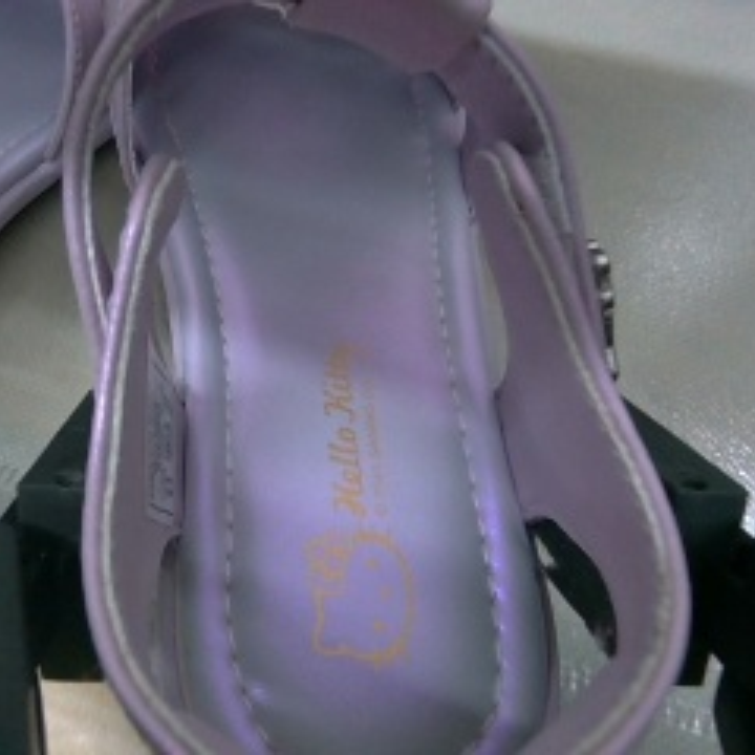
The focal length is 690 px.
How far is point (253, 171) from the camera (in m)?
0.108
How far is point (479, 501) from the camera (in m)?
0.091
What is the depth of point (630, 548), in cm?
6.8
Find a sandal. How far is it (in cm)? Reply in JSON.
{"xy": [335, 454], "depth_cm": 9.3}
